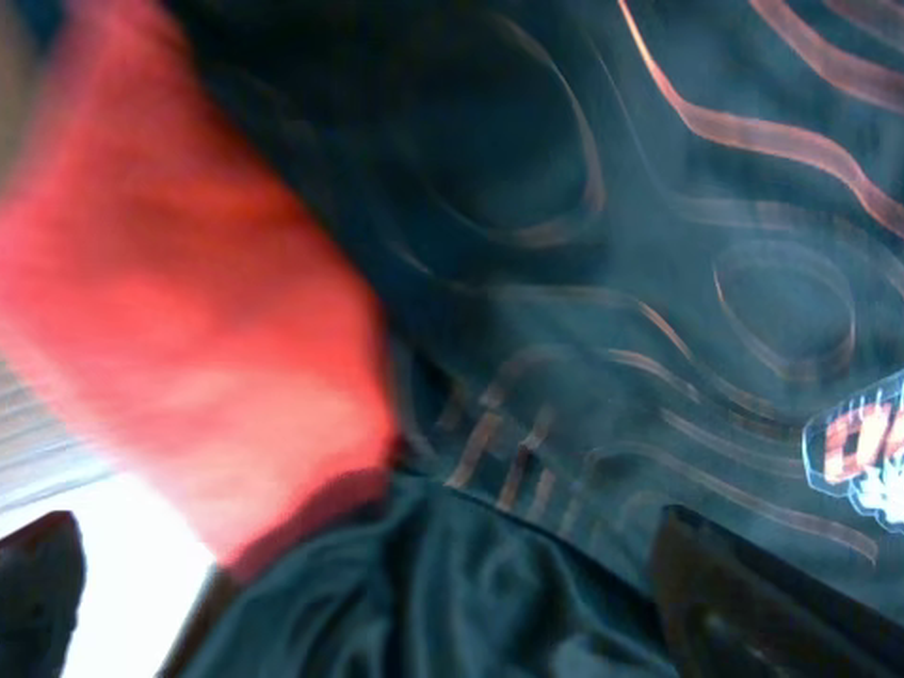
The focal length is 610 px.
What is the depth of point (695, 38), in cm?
18.8
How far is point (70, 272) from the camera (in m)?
0.165
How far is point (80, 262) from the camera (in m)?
0.165
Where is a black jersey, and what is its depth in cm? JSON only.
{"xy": [671, 283], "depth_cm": 19.7}
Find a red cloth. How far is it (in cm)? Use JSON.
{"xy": [177, 358], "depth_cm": 16.7}
